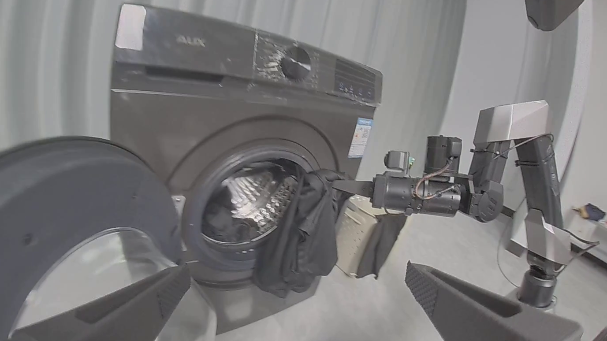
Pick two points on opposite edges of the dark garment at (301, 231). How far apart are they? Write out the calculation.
Actual size ≈ 12.2 cm
Opposite edges: (280, 220), (336, 250)
Size in pixels = √((336 - 280)² + (250 - 220)²) = 64 px
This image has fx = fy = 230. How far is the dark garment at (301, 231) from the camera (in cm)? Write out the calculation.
Distance = focal length · actual size / size in pixels = 230 · 12.2 / 64 = 43.8 cm
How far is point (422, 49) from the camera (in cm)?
159.1
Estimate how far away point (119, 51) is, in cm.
24.8
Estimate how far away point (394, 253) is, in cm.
116.6
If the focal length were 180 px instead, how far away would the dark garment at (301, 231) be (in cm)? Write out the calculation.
Distance = focal length · actual size / size in pixels = 180 · 12.2 / 64 = 34.3 cm
